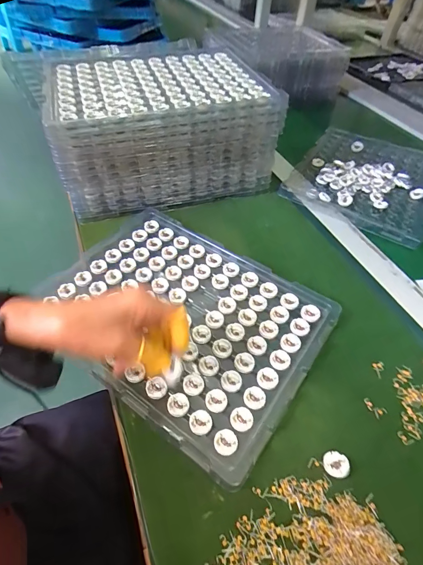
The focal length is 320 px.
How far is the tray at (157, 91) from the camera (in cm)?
53.4
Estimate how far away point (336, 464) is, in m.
0.314
